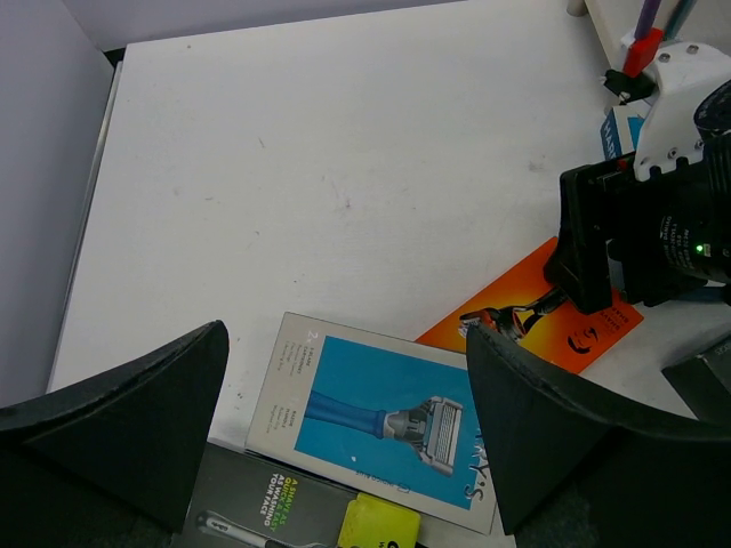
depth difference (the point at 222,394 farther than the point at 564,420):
32.2cm
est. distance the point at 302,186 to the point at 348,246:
8.9cm
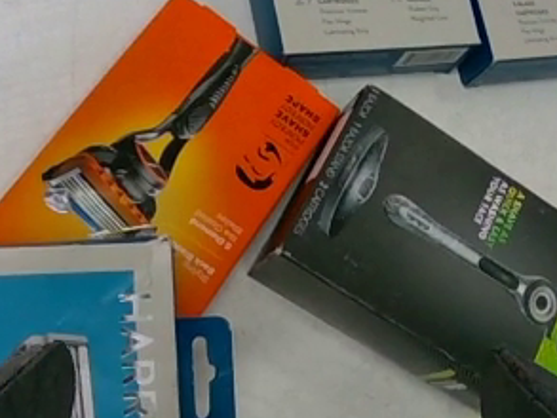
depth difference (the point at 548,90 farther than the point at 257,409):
9.8cm
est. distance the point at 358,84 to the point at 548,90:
12.4cm
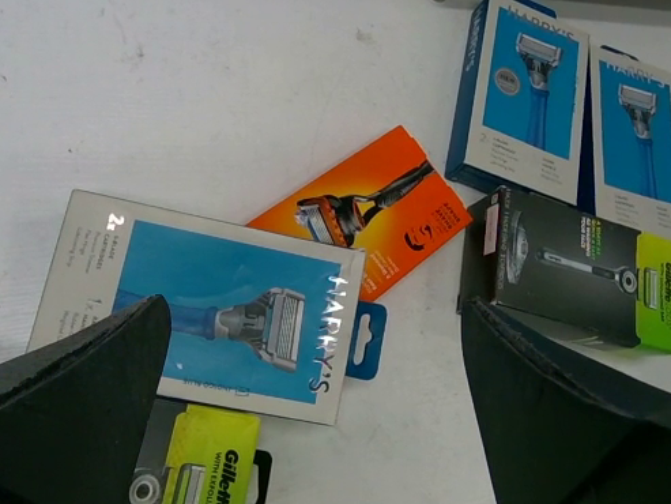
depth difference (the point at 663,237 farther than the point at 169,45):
6.5cm
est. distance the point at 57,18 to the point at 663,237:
54.2cm
